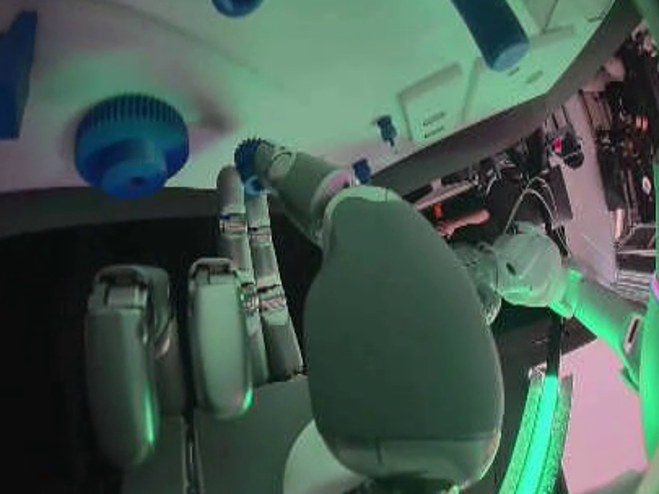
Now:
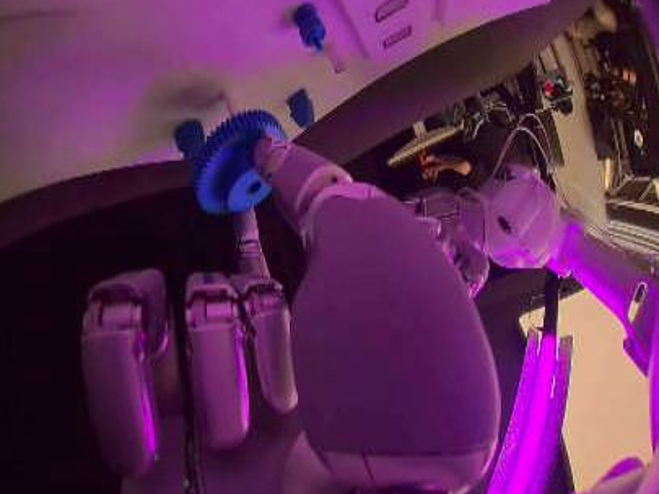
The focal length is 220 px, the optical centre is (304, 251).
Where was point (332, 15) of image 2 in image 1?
[399, 121]
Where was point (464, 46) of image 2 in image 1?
[480, 128]
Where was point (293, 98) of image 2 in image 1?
[357, 164]
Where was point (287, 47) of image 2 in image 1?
[368, 136]
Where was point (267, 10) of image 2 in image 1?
[367, 117]
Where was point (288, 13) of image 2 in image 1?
[374, 120]
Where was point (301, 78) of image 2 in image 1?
[365, 152]
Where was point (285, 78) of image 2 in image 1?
[359, 152]
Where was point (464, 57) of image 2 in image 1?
[480, 134]
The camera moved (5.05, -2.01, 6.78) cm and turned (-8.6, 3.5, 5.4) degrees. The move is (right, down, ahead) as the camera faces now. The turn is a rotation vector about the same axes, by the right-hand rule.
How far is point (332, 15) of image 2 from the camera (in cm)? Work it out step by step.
Match in image 1: (399, 121)
Lens distortion: too large to triangulate
Depth ≈ 10.1 cm
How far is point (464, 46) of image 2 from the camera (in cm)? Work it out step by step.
Match in image 1: (480, 128)
Lens distortion: too large to triangulate
Depth ≈ 17.5 cm
